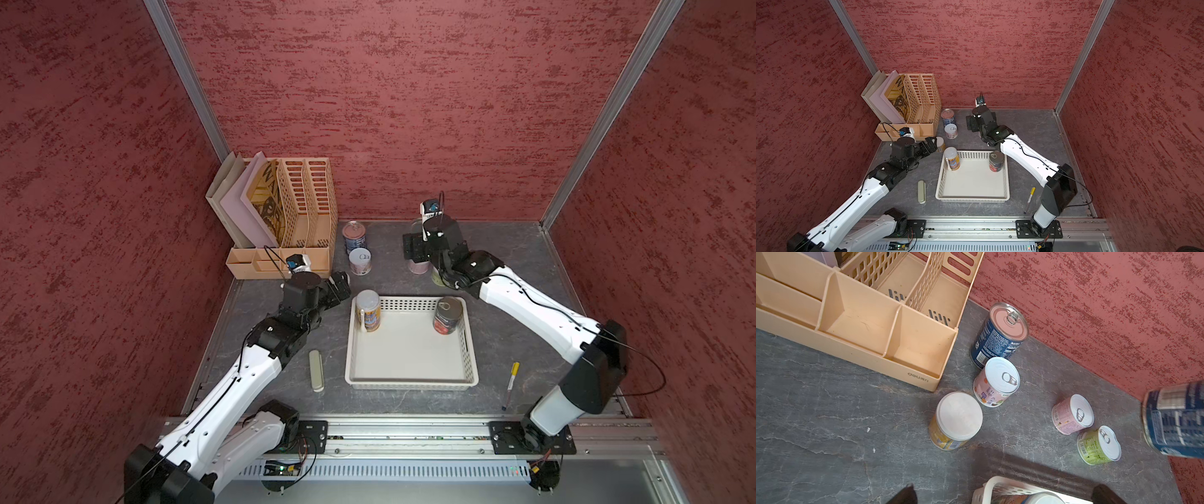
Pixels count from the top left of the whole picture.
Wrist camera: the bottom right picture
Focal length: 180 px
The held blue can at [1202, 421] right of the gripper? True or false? true
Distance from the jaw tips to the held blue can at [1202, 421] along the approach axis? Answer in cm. 9 cm in the pointing direction.
